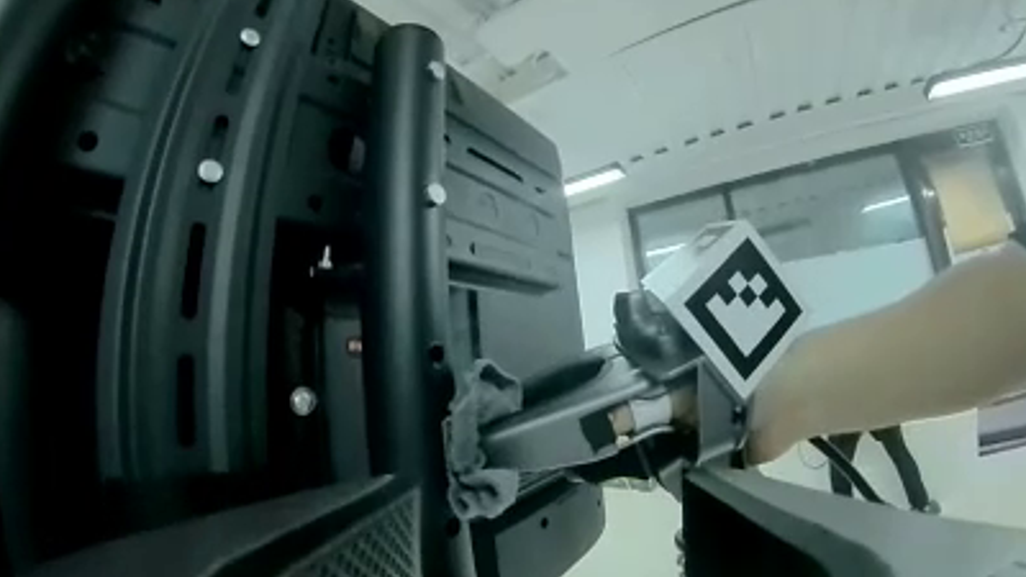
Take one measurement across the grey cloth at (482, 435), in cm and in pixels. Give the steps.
Actual size ≈ 8.2 cm
Endpoints: (480, 517), (485, 360)
Apparent size = √((485 - 480)² + (517 - 360)²) = 157 px
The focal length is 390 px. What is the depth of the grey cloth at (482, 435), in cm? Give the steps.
Depth = focal length · actual size / apparent size = 390 · 8.2 / 157 = 20.4 cm
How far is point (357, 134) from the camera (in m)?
0.232
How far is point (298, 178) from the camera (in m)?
0.193
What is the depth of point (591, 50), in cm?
159.7
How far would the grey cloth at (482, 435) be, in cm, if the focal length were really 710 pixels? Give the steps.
Depth = focal length · actual size / apparent size = 710 · 8.2 / 157 = 37.1 cm
